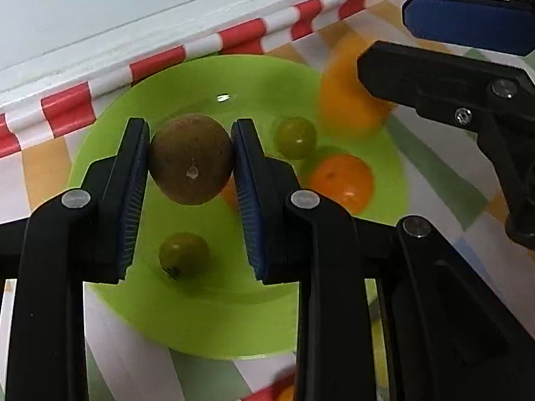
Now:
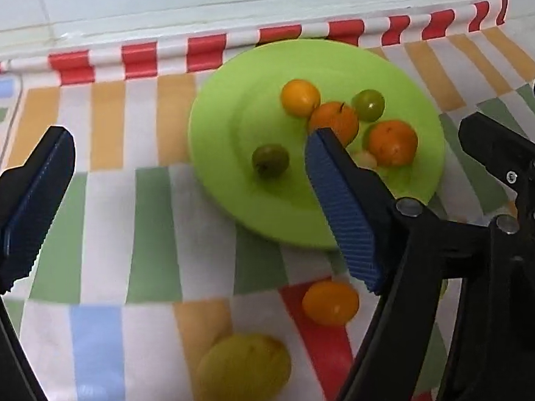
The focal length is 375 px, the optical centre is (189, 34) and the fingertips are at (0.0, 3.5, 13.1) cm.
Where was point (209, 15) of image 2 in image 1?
[62, 61]
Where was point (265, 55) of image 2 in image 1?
[146, 96]
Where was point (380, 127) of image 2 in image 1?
[320, 172]
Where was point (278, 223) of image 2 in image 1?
[222, 334]
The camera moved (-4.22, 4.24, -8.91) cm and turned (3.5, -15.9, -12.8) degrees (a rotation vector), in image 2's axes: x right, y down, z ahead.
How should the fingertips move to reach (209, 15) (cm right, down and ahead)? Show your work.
Same point in image 1: (62, 61)
Lens distortion: small
Corrected for the turn = (62, 61) rotated by (-3.5, 15.9, 12.8) degrees = (164, 66)
Disparity in y = 66 − 15 = 51 px
Pixels from centre = 66 − 34 = 32 px
Depth = (focal length × move down − pixels from centre × move ahead) / disparity = (375 × 4.24 − 32 × (-8.91)) / 51 = (1590 − (-285.12)) / 51 = 1875.12 / 51 = 36.8 cm
Right of the camera = (x − centre x) × depth / focal length = (209 − 189) × 36.8 / 375 = 2.0 cm
Down from the camera = (y − centre y) × depth / focal length = (15 − 34) × 36.8 / 375 = -1.9 cm
From the fingertips = (right, down, depth) − fingertips = (2.0, -1.9, 36.8) − (0.0, 3.5, 13.1) = (2.0, -5.4, 23.7) cm
Between the fingers? no
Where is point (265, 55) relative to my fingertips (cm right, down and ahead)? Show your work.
Same point in image 1: (146, 96)
Lens distortion: small
Corrected for the turn = (146, 96) rotated by (-3.5, 15.9, 12.8) degrees = (234, 120)
Disparity in y = 120 − 55 = 65 px
Pixels from centre = 120 − 34 = 86 px
Depth = (focal length × move down − pixels from centre × move ahead) / disparity = (375 × 4.24 − 86 × (-8.91)) / 65 = (1590 − (-766.26)) / 65 = 2356.26 / 65 = 36.3 cm
Right of the camera ≈ 7.5 cm
Down from the camera ≈ 2.1 cm
From the fingertips = (right, down, depth) − fingertips = (7.5, 2.1, 36.3) − (0.0, 3.5, 13.1) = (7.5, -1.4, 23.2) cm
Between the fingers? no
